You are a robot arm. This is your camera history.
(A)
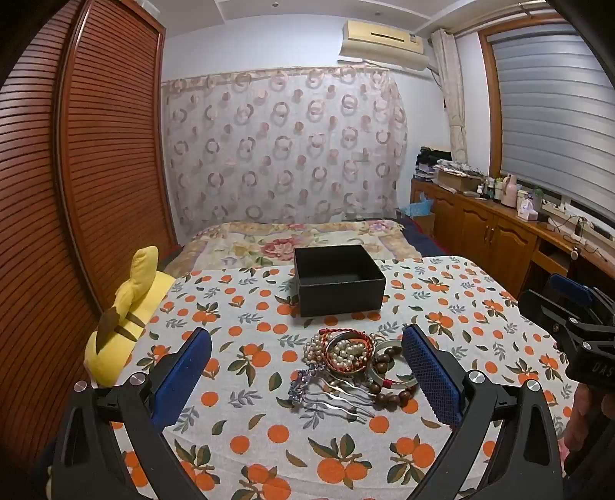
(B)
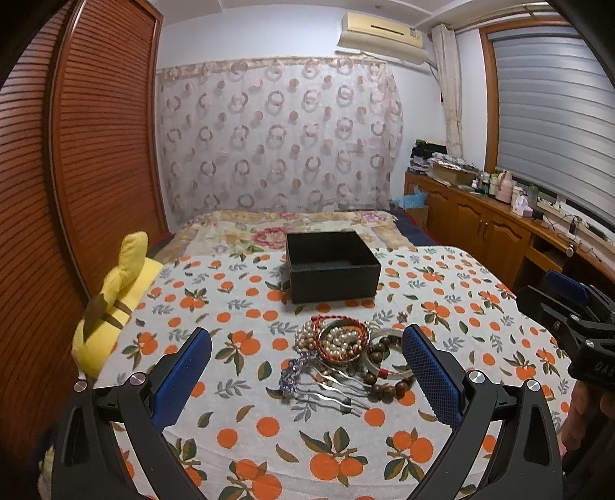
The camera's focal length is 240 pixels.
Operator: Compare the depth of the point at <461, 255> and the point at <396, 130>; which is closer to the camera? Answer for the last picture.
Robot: The point at <461, 255>
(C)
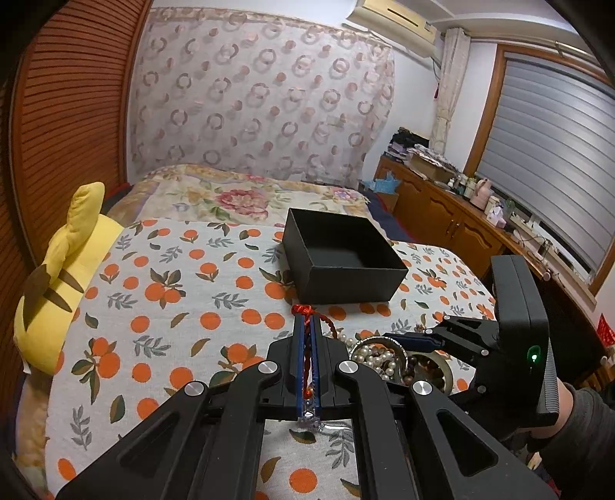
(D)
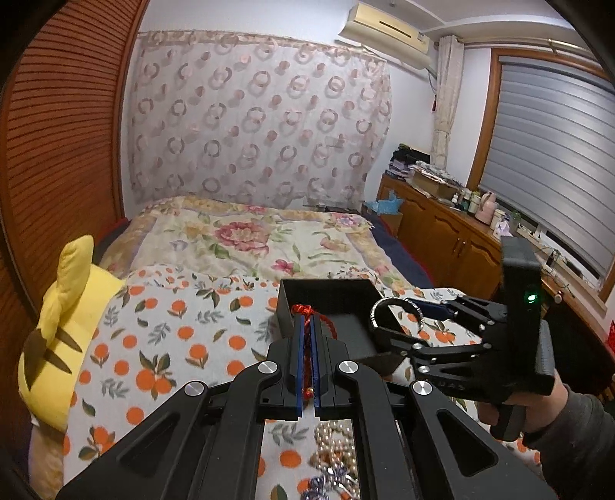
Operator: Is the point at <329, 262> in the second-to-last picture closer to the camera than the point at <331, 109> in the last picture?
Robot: Yes
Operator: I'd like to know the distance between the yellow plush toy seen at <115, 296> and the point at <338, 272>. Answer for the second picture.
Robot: 49.3 centimetres
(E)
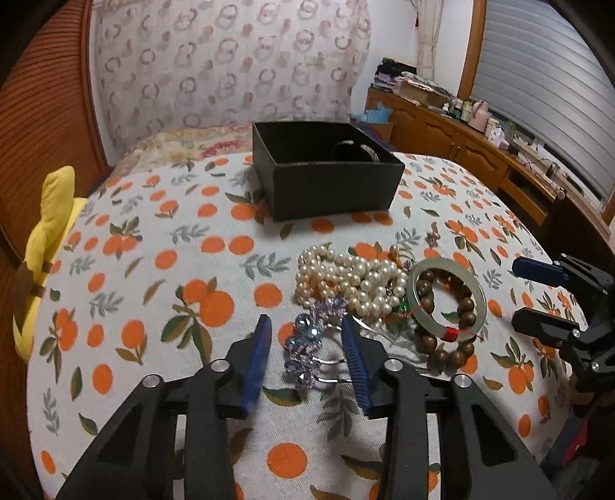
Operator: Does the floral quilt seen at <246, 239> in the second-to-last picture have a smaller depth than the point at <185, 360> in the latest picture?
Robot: No
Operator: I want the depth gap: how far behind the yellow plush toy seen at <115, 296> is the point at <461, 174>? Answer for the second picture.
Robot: 108.5 centimetres
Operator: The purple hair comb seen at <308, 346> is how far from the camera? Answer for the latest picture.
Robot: 12.7 centimetres
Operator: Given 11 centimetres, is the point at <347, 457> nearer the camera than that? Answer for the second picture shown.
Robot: No
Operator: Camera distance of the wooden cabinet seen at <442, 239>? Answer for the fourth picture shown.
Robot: 151.4 centimetres
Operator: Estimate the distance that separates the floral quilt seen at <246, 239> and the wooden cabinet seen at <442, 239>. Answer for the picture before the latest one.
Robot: 134.0 centimetres
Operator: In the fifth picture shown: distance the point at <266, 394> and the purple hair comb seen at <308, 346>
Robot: 3.7 centimetres
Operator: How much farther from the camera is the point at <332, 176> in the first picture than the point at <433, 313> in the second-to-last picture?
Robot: 190.1 centimetres
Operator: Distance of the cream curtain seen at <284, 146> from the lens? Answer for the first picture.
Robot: 195.9 centimetres
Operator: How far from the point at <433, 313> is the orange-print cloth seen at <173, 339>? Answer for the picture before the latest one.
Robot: 30.1 centimetres
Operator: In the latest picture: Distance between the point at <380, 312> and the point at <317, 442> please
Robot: 8.9 centimetres
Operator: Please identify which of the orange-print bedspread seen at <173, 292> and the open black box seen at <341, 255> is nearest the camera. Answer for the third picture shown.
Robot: The orange-print bedspread
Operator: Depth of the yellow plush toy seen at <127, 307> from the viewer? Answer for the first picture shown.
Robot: 42.9 centimetres
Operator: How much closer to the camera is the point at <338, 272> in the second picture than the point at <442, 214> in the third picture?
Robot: 118.6 centimetres
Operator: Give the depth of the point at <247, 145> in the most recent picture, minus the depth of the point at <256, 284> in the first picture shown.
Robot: 57.5 centimetres
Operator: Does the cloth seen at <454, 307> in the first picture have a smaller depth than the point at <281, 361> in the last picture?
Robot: No
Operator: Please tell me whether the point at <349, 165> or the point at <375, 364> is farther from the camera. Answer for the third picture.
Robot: The point at <349, 165>
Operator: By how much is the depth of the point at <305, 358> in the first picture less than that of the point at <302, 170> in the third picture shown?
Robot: 183.1 centimetres
